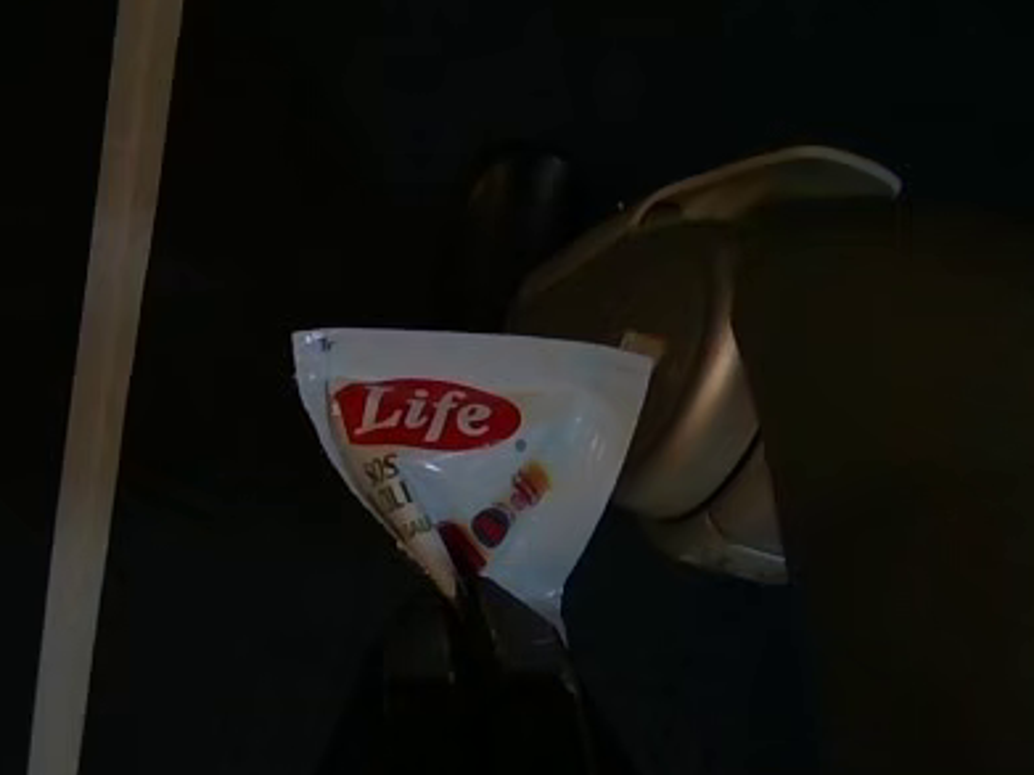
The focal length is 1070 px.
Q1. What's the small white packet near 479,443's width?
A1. 34 mm

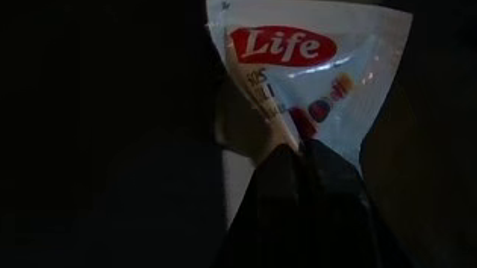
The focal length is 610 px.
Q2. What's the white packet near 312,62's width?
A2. 36 mm

